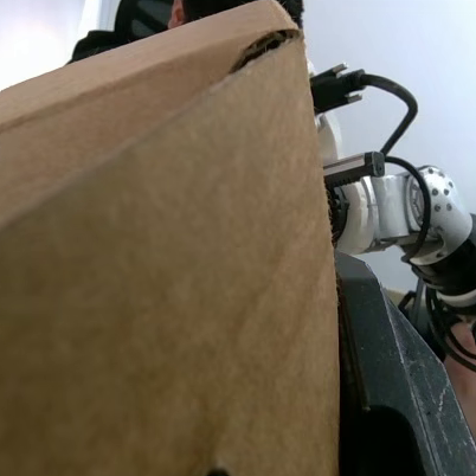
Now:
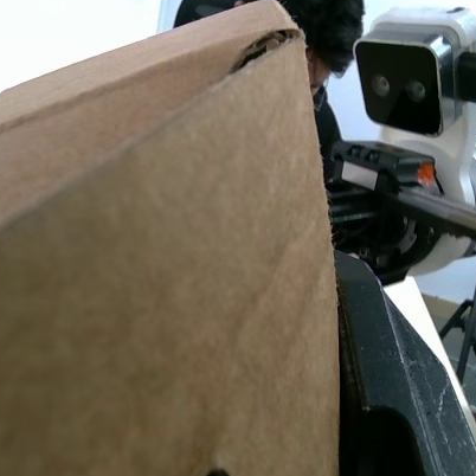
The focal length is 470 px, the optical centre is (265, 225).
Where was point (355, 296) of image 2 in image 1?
on the gripper
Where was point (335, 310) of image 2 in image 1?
on the gripper
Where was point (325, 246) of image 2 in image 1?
on the gripper
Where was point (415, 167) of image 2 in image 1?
hidden
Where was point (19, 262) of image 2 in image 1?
on the gripper
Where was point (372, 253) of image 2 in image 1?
hidden
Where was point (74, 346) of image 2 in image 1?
on the gripper
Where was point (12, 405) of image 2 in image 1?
on the gripper
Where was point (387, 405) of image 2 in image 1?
on the gripper
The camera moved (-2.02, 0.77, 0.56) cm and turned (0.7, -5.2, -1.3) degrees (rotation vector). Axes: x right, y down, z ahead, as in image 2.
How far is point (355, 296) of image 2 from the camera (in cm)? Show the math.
In image 1: it moves with the camera, so can't triangulate
Estimated depth ≈ 7.1 cm
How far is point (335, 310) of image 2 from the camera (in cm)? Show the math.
In image 1: it moves with the camera, so can't triangulate
Estimated depth ≈ 6.5 cm
